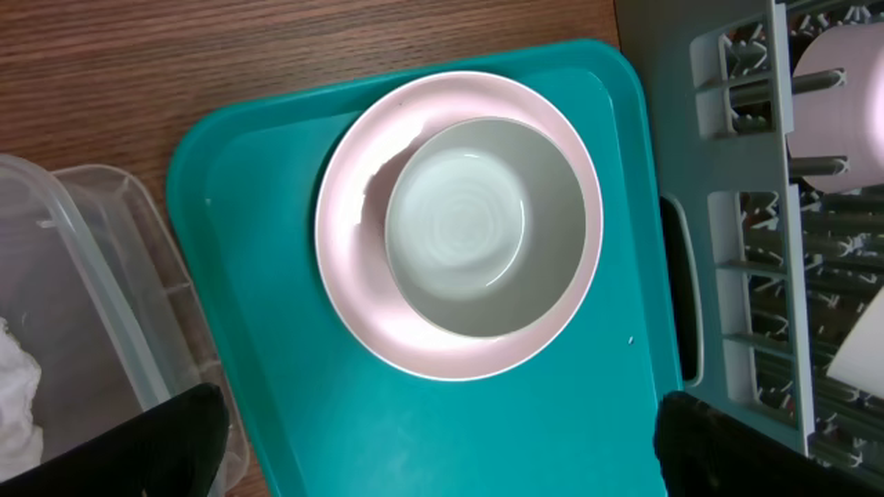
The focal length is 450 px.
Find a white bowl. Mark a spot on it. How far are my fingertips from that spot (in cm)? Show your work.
Where the fingertips would meet: at (438, 408), depth ≈ 9.5 cm
White bowl: at (486, 213), depth ≈ 29.4 cm
Forward = object depth - fingertip depth = 29.4 - 9.5 = 19.9 cm
Right of the fingertips ≈ 2.9 cm
Down from the fingertips ≈ -5.7 cm
Distance = √(forward² + right² + down²) = √(19.9² + 2.9² + (-5.7)²) = 20.9 cm
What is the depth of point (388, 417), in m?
0.291
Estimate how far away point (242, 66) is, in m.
0.244
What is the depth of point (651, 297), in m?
0.345
